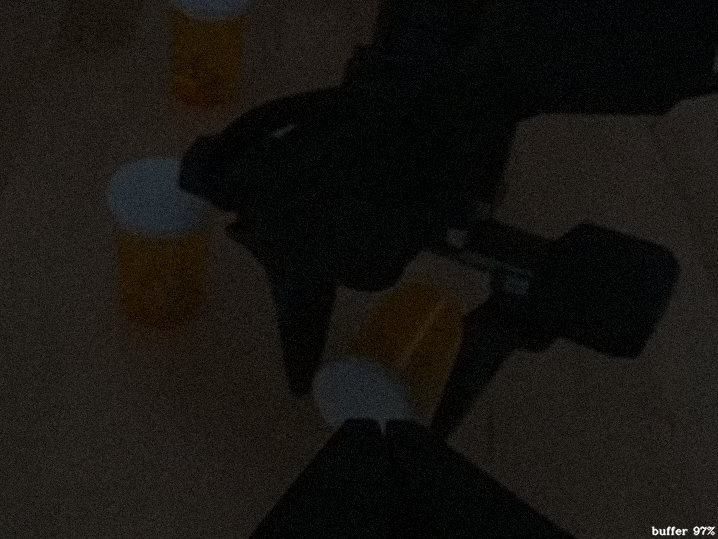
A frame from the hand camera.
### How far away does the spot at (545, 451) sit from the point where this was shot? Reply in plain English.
Estimated at 397 millimeters.

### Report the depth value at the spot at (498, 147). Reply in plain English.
I'd estimate 295 millimeters.

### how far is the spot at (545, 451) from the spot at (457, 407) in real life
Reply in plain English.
Around 74 millimeters.

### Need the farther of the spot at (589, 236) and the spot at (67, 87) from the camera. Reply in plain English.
The spot at (67, 87) is deeper.

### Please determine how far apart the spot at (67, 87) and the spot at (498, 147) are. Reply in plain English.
They're about 317 millimeters apart.

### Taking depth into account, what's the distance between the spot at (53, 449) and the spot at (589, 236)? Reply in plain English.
Looks like 222 millimeters.

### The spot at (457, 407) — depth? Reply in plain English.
It's 344 millimeters away.

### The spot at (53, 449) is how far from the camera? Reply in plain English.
352 millimeters, roughly.

